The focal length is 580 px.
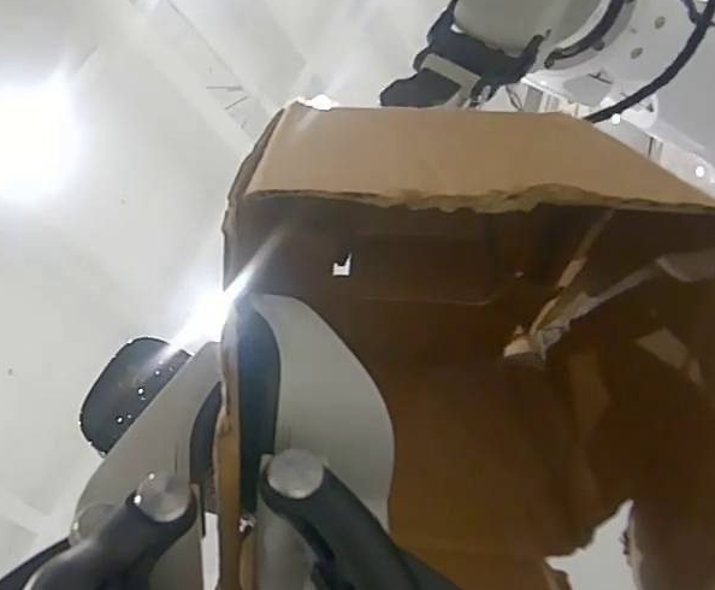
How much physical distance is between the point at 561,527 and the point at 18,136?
13.599ft

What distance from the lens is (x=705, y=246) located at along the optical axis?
124 mm

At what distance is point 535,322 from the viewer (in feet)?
0.61

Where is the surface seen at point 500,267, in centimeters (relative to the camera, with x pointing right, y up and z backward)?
(4.4, 0.8, -19.0)

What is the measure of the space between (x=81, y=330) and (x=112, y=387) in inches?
137.25

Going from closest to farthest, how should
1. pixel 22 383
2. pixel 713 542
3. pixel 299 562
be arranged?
pixel 299 562 → pixel 713 542 → pixel 22 383

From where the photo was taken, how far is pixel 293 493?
3.21 inches

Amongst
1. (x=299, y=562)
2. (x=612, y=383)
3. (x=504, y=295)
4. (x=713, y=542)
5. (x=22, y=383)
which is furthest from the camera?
(x=22, y=383)

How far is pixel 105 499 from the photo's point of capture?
0.08 meters

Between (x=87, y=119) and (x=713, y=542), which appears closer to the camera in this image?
(x=713, y=542)

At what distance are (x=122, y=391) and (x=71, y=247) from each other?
11.508 feet

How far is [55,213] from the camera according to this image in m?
3.62

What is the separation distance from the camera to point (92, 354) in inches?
147.80

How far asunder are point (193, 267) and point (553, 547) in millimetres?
4152

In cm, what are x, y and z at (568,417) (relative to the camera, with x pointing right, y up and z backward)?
(5.8, -3.3, -17.2)

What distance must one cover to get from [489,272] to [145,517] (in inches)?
5.44

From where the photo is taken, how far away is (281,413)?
0.10 meters

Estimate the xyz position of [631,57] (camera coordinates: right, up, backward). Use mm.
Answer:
(153, 133, -371)

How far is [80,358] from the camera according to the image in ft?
12.18

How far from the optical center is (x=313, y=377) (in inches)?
3.90

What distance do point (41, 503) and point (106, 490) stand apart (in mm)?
4275

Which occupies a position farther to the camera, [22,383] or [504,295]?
[22,383]
